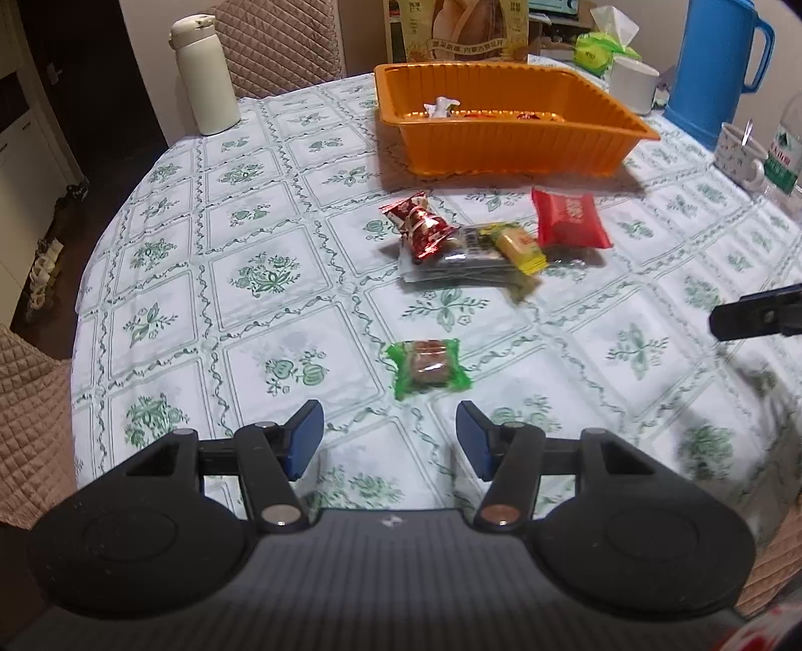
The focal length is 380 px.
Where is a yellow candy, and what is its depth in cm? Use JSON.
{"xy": [521, 248], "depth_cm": 22.2}
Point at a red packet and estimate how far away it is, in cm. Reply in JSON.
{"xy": [568, 219], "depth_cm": 23.3}
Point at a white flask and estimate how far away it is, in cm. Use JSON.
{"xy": [205, 75], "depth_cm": 38.7}
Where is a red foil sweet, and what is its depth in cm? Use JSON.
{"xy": [418, 226], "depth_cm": 23.4}
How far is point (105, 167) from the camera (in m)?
2.16
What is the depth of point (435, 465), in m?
0.18
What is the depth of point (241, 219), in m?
0.31
